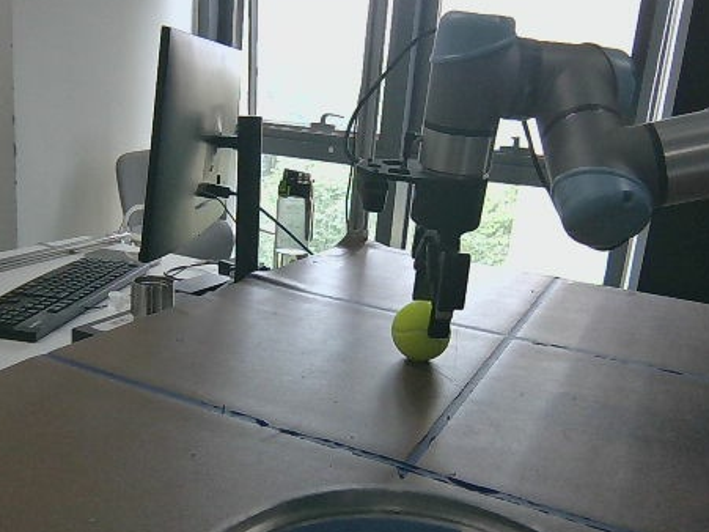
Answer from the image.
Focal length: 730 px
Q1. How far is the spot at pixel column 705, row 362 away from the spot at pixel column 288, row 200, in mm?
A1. 776mm

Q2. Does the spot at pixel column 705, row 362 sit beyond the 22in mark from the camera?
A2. yep

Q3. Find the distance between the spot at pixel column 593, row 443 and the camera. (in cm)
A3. 66.9cm

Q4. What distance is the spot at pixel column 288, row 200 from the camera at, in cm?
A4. 139.9cm

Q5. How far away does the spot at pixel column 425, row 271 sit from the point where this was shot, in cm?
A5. 77.8cm

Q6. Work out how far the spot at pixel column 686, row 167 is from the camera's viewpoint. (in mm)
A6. 653mm

